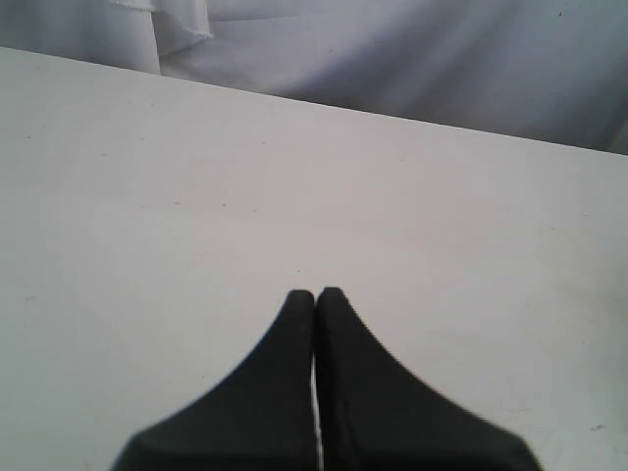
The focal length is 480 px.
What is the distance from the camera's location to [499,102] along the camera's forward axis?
0.854m

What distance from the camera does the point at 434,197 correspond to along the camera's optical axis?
51.7 cm

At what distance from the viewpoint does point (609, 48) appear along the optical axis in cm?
78.5

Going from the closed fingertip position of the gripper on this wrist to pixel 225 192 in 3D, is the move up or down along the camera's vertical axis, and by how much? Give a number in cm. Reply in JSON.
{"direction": "up", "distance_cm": 5.2}

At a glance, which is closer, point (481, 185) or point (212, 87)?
point (481, 185)

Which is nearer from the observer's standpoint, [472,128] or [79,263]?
[79,263]

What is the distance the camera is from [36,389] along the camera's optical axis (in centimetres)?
28.4

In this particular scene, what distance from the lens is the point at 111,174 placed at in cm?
47.7

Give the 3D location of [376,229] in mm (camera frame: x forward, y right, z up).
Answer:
(456, 61, -15)

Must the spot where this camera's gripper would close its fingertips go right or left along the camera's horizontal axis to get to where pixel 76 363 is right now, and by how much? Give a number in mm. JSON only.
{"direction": "left", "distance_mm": 147}

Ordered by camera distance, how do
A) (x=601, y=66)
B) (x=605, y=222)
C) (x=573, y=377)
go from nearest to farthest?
(x=573, y=377) → (x=605, y=222) → (x=601, y=66)

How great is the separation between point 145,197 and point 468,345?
307mm

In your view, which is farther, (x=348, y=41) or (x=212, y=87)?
(x=348, y=41)

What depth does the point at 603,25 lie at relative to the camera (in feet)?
2.520

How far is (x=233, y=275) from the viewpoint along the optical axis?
0.380 m

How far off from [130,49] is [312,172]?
0.461 meters

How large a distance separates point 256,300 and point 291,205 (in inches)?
5.27

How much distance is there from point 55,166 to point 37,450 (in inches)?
11.79

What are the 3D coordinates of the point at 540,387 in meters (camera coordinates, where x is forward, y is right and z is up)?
(0.329, 0.154, -0.117)

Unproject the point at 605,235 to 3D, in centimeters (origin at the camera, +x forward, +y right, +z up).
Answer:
(49.8, 29.9, -2.3)

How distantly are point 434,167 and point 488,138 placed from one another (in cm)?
13.9

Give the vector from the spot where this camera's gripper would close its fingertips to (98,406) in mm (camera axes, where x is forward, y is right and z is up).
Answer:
(160, -124, -79)

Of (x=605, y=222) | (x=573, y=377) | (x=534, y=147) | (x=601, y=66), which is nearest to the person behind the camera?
(x=573, y=377)

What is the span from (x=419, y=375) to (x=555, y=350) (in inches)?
4.45

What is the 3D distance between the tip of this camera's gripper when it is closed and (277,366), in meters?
0.041

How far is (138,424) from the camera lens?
27.4 cm

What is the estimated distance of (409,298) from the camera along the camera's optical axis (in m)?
0.383
